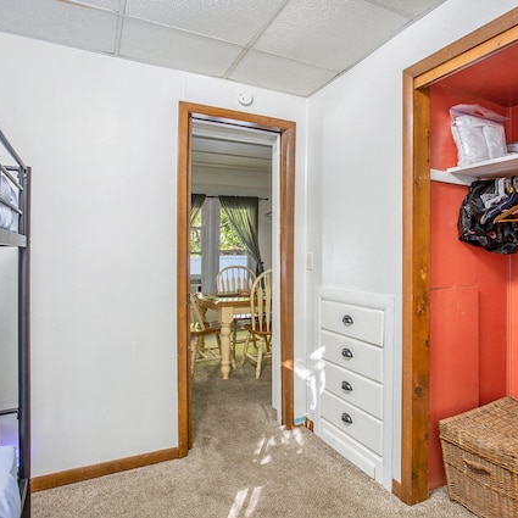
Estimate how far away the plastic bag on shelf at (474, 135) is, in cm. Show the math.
Endpoints: (467, 103), (467, 166)
Real span ≈ 31.3 cm
Span in the image = 166 - 103 = 63 px
Focal length ≈ 400 px
Distance from the camera = focal length × real span / span in the image = 400 × 31.3 / 63 = 198.7 cm
